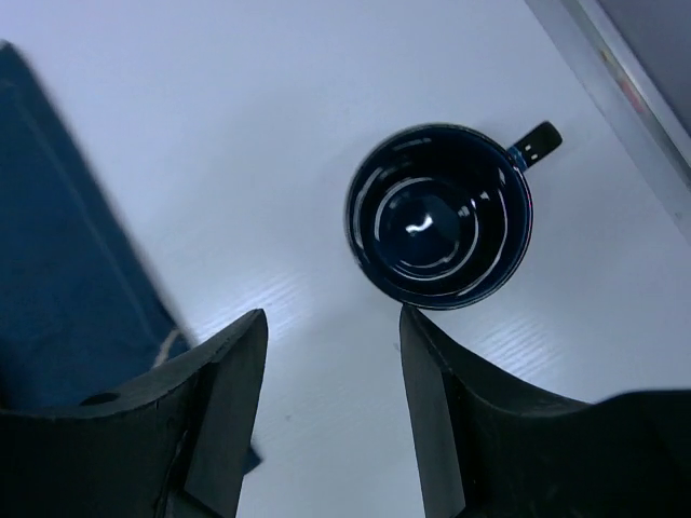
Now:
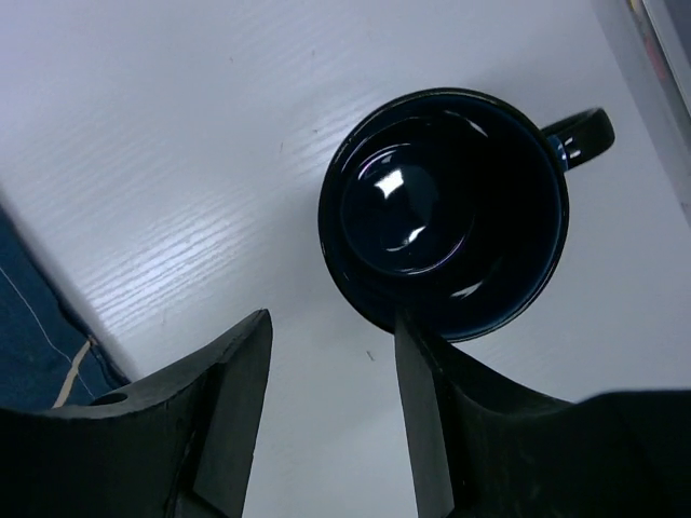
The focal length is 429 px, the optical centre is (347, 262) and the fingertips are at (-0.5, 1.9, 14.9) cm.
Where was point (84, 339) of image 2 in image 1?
[170, 328]
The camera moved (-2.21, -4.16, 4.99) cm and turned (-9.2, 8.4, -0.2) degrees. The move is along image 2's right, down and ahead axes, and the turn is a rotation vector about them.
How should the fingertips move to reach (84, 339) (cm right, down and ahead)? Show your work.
In image 1: (170, 328)
Lens distortion: small
Corrected for the turn = (170, 328) rotated by (9.2, -8.4, 0.2) degrees = (94, 260)
Parallax in y = 260 - 339 = -79 px
Pixels from centre = 260 - 262 = -2 px
Depth = (focal length * move down - pixels from centre * move ahead) / parallax = (429 * (-4.16) - (-2) * 4.99) / (-79) = (-1784.64 - (-9.98)) / (-79) = -1774.66 / (-79) = 22.5 cm
Right of the camera: about -14.0 cm
Down from the camera: about 4.1 cm
From the fingertips = (right, down, depth) - fingertips = (-14.0, 4.1, 22.5) - (-0.5, 1.9, 14.9) = (-13.5, 2.2, 7.6) cm
Would the fingertips close on that exact spot? no
